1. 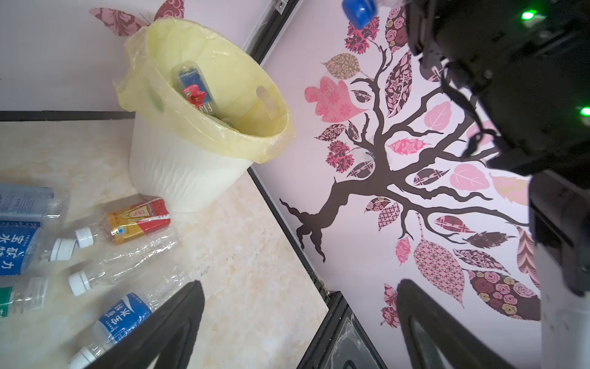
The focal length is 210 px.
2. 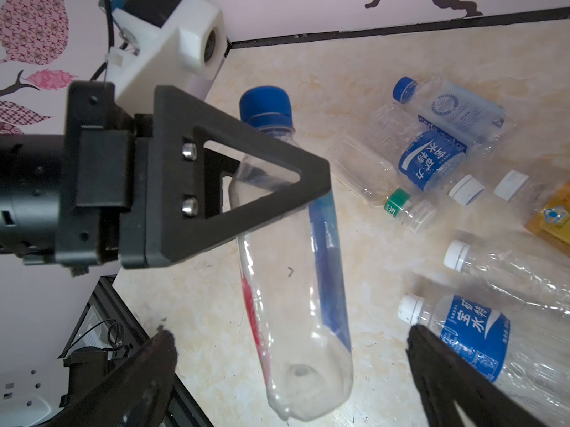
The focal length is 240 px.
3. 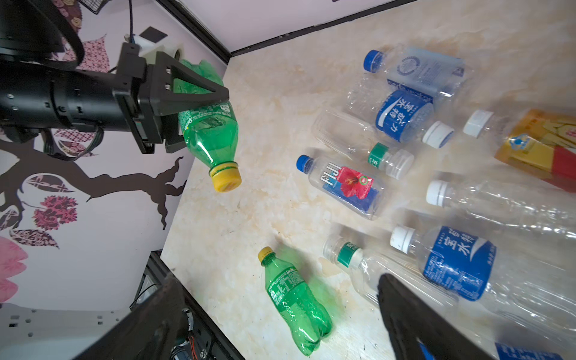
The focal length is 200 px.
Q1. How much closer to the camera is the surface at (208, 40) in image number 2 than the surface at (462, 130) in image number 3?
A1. 13.8 cm

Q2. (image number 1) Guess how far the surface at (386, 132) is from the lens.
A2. roughly 50.5 cm

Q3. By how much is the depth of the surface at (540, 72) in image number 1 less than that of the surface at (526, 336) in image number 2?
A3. 13.0 cm

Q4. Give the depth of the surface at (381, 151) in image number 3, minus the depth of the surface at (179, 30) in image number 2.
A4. 16.6 cm

